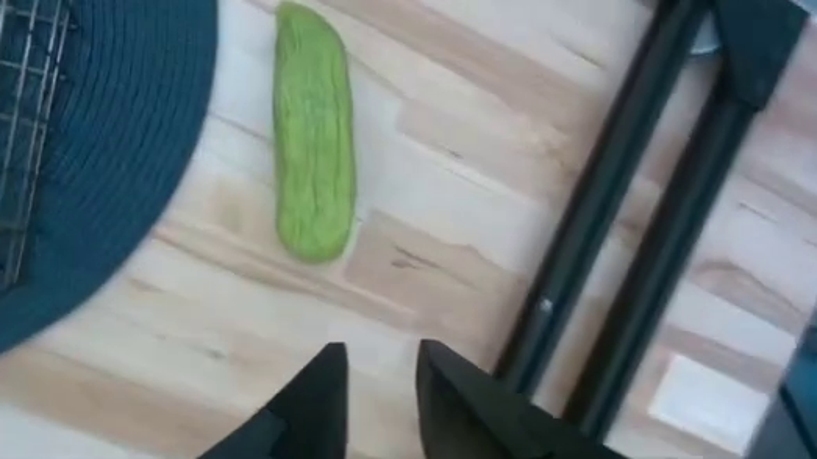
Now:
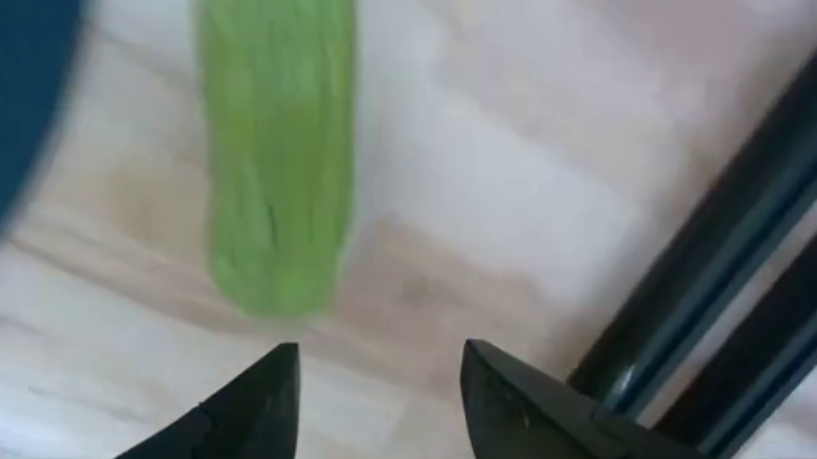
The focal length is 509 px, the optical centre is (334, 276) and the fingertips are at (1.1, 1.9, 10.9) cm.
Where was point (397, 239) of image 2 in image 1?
[386, 225]
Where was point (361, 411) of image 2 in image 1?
[372, 347]
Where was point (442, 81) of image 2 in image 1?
[403, 131]
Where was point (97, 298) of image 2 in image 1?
[204, 270]
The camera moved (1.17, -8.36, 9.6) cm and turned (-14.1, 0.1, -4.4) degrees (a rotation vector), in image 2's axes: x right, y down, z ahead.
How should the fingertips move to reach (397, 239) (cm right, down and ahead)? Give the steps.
Match in image 1: (386, 225)
Lens distortion: small
Without the rotation = (386, 225) rotated by (14.1, -0.1, 4.4) degrees = (397, 97)
Shift in y = 97 - 239 = -142 px
Pixels from centre = 97 - 276 = -179 px
Depth = (focal length * move down - pixels from centre * move ahead) / shift = (509 * (-8.36) - (-179) * 9.6) / (-142) = (-4255.24 - (-1718.4)) / (-142) = -2536.84 / (-142) = 17.9 cm
Right of the camera = (x - centre x) * depth / focal length = (397 - 334) * 17.9 / 509 = 2.2 cm
Down from the camera = (y - centre y) * depth / focal length = (239 - 276) * 17.9 / 509 = -1.3 cm
Offset = (right, down, depth) - fingertips = (2.2, -1.3, 17.9) - (1.1, 1.9, 10.9) = (1.1, -3.2, 7.0) cm
Between the fingers? no
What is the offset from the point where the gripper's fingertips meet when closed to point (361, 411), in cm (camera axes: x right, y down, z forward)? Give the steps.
Match in image 1: (372, 347)
Lens distortion: small
Without the rotation = (372, 347) rotated by (14.1, -0.1, 4.4) degrees = (370, 224)
Shift in y = 224 - 411 = -187 px
Pixels from centre = 224 - 276 = -52 px
Depth = (focal length * move down - pixels from centre * move ahead) / shift = (509 * (-8.36) - (-52) * 9.6) / (-187) = (-4255.24 - (-499.2)) / (-187) = -3756.04 / (-187) = 20.1 cm
Right of the camera = (x - centre x) * depth / focal length = (361 - 334) * 20.1 / 509 = 1.1 cm
Down from the camera = (y - centre y) * depth / focal length = (411 - 276) * 20.1 / 509 = 5.3 cm
Offset = (right, down, depth) - fingertips = (1.1, 5.3, 20.1) - (1.1, 1.9, 10.9) = (0.0, 3.4, 9.2) cm
Between the fingers? no
